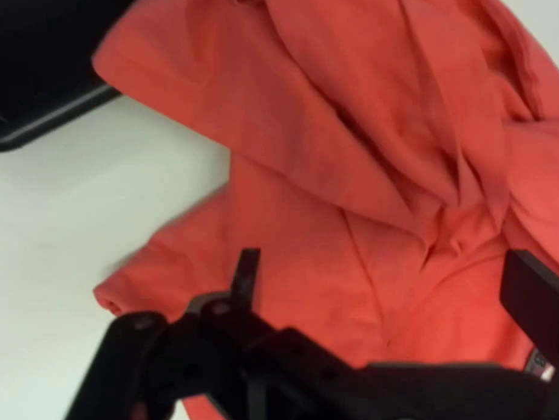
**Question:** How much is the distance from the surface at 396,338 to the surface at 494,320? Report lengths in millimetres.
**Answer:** about 64 millimetres

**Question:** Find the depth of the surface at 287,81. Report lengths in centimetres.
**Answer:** about 24.3 centimetres

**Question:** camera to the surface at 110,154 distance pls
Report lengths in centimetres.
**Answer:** about 28.5 centimetres

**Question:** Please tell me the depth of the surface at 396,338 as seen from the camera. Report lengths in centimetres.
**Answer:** about 28.9 centimetres

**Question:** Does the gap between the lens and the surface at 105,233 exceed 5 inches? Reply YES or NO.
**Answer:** YES

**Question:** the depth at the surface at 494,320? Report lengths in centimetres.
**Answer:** about 28.4 centimetres

